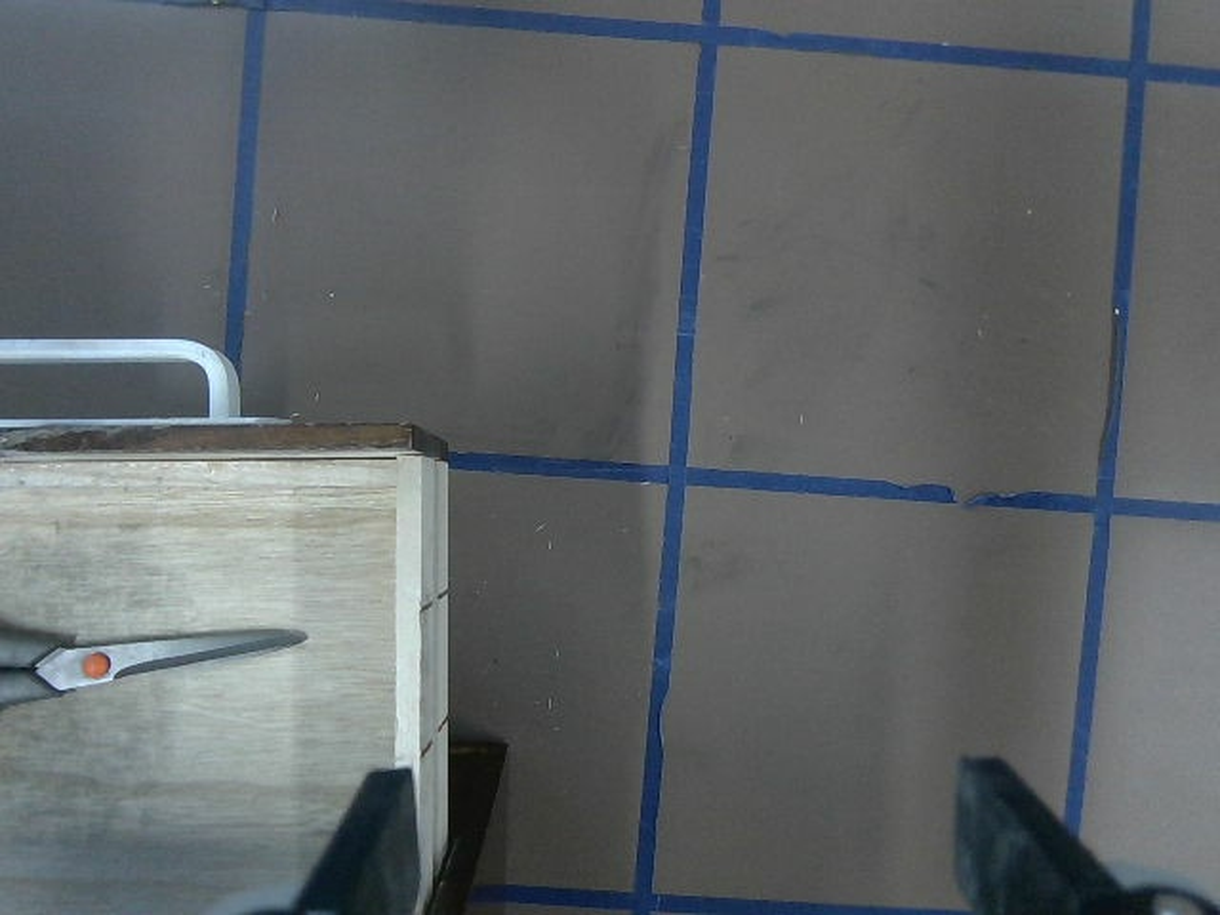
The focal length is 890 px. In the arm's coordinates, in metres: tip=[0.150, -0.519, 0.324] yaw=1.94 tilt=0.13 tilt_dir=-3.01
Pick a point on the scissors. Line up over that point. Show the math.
Scissors: pixel (44, 666)
Where the gripper would land: (623, 580)
Error right in the image ~ -0.236 m
Error up in the image ~ -0.014 m
Image right, in the arm's axes = (cos(yaw), sin(yaw)) = (cos(1.94), sin(1.94)) = (-0.361, 0.933)
Image up, in the arm's axes = (-sin(yaw), cos(yaw)) = (-0.933, -0.361)
Move = error right * image right + error up * image up = -0.236 * (-0.361, 0.933) + (-0.014) * (-0.933, -0.361) = (0.098, -0.215) m
Target = tip + move = (0.150, -0.519) + (0.098, -0.215) = (0.248, -0.734) m
Length of the move = sqrt(0.098**2 + (-0.215)**2) = 0.236 m
Lined up before the move (within 0.02 m)? 0.236 >= 0.02, so no
